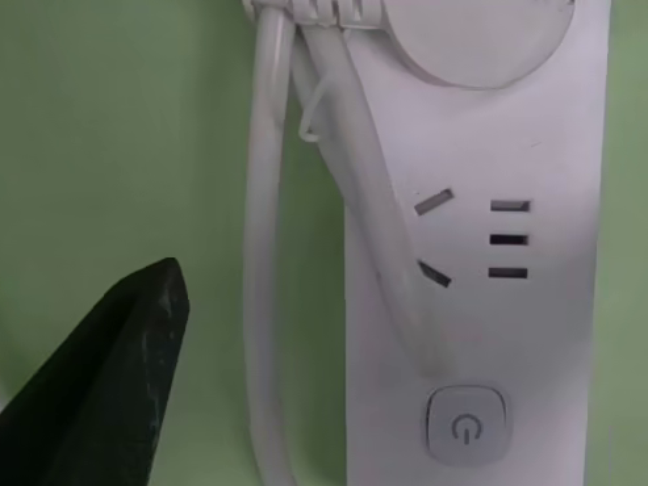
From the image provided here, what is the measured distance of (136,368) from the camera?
105 millimetres

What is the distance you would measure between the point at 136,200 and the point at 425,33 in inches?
3.42

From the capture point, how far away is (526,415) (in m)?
0.162

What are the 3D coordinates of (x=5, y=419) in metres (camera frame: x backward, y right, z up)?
(-0.091, -0.032, -0.018)

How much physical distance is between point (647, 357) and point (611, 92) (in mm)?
60

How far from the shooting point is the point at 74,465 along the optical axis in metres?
0.085

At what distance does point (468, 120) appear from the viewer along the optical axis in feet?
0.509

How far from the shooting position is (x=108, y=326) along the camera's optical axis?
10.8 centimetres

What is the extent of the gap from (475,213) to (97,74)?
0.092 metres

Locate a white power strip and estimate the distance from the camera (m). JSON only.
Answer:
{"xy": [468, 231], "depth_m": 0.158}

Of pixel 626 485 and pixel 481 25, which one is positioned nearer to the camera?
pixel 481 25

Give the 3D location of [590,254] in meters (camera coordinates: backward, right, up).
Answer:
(-0.156, 0.051, -0.002)

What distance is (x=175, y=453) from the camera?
0.207 meters

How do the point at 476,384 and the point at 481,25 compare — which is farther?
the point at 476,384

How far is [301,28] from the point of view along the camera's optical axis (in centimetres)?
15.6

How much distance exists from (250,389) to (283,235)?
0.116 feet

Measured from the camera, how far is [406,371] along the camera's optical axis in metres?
0.164

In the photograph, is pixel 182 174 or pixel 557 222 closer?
pixel 557 222
